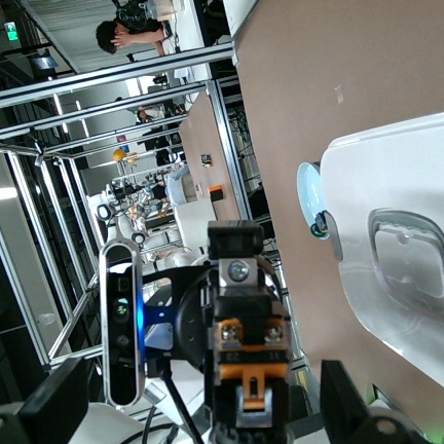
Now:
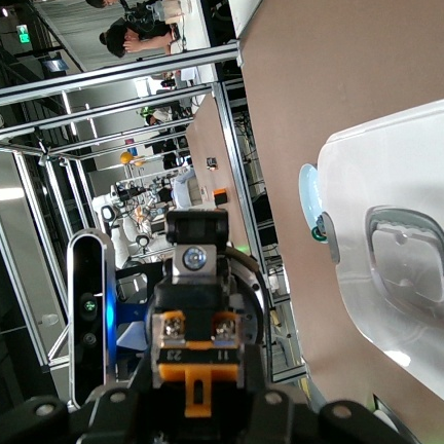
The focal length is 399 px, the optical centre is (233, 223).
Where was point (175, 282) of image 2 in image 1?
[223, 292]
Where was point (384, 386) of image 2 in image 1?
[384, 376]
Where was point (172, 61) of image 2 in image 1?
[166, 61]
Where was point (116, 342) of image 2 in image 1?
[144, 343]
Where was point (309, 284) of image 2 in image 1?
[308, 278]
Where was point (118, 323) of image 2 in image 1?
[146, 325]
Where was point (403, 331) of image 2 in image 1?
[405, 325]
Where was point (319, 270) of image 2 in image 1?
[317, 265]
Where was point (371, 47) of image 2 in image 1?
[368, 51]
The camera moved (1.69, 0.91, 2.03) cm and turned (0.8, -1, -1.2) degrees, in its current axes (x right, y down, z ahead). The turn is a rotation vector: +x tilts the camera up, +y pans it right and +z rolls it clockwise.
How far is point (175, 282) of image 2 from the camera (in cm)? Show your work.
In image 1: (223, 292)
Lens distortion: small
With the camera's turn undone = (223, 292) rotated by (-0.8, 1, 1.2) degrees = (228, 298)
Disparity in x = 228 - 175 = 53 px
Pixels from centre = 228 - 233 = -5 px
Depth = (focal length · move right - pixels from centre · move ahead) / disparity = (399 · 1.69 - (-5) · 2.03) / 53 = (674.31 - (-10.15)) / 53 = 684.46 / 53 = 12.9 cm
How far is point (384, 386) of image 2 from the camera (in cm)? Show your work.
In image 1: (384, 376)
Lens distortion: small
With the camera's turn undone = (384, 376) rotated by (-0.8, 1, 1.2) degrees = (390, 387)
Disparity in x = 390 - 384 = 6 px, too small to triangulate
Depth ≈ 80.7 cm
